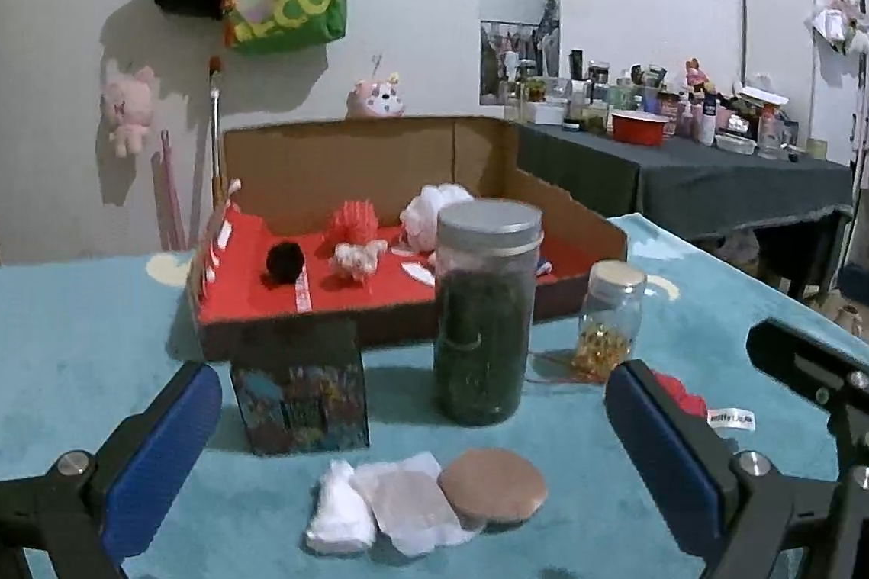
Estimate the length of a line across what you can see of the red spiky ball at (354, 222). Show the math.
True size ~ 5.2 cm
Opposite edges: (328, 222), (378, 223)
Size in the image = sqrt((378 - 328)**2 + (223 - 222)**2) = 50 px
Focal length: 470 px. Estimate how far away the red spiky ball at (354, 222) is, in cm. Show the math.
Depth = focal length * true size / size in the image = 470 * 5.2 / 50 = 48.9 cm
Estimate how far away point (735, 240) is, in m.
1.25
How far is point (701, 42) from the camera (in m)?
1.57
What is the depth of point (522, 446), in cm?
24.6
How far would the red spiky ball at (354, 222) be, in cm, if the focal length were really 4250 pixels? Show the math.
Depth = focal length * true size / size in the image = 4250 * 5.2 / 50 = 442.0 cm
